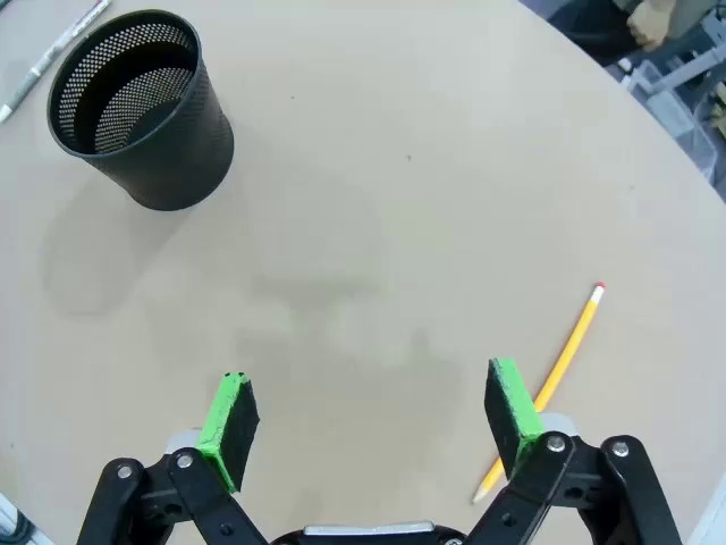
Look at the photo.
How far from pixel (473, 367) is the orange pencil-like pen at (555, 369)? approximately 6.5 centimetres
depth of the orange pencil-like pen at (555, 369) approximately 26.8 centimetres
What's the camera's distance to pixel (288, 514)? approximately 23.6 centimetres
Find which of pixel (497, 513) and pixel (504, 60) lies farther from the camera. pixel (504, 60)
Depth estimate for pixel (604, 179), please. approximately 29.3 centimetres
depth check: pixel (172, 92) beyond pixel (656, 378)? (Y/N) N
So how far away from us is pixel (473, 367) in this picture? approximately 26.3 centimetres
